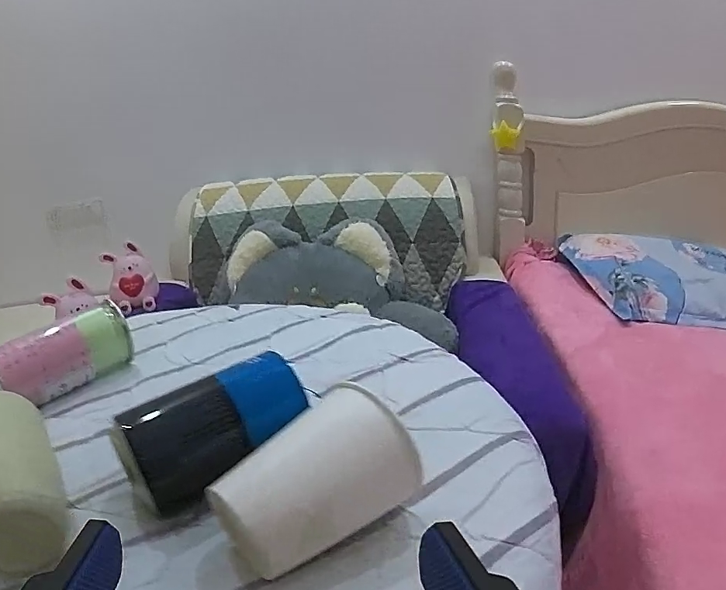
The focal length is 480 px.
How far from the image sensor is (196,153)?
1261 mm

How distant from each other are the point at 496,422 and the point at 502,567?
13.0 cm

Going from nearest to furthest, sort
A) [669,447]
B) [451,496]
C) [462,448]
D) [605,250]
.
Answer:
[451,496] < [462,448] < [669,447] < [605,250]

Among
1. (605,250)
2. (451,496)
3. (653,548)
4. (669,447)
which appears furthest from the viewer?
(605,250)

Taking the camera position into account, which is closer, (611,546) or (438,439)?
(438,439)

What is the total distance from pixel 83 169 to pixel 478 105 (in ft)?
3.788

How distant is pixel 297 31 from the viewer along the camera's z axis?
3.675 ft

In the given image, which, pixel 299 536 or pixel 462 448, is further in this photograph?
pixel 462 448

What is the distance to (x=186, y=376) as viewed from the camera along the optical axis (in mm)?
395

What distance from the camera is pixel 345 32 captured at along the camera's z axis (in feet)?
3.656

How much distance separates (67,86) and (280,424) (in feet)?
4.770

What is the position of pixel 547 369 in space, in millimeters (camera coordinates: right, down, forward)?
(283, 99, 688)

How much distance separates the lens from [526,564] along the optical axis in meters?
0.205

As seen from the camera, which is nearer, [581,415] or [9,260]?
[581,415]

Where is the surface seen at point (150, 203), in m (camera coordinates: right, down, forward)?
(-0.612, -0.297, 1.321)

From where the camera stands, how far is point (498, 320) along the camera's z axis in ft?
2.770

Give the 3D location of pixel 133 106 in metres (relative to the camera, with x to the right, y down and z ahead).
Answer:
(-0.620, -0.585, 1.211)

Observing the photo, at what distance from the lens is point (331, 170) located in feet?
4.116

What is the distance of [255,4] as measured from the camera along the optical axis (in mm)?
1092

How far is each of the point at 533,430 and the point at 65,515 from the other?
538 millimetres

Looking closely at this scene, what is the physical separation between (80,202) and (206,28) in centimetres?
68.3

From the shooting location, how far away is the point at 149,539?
0.215 m

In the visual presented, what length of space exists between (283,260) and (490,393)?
2.334ft
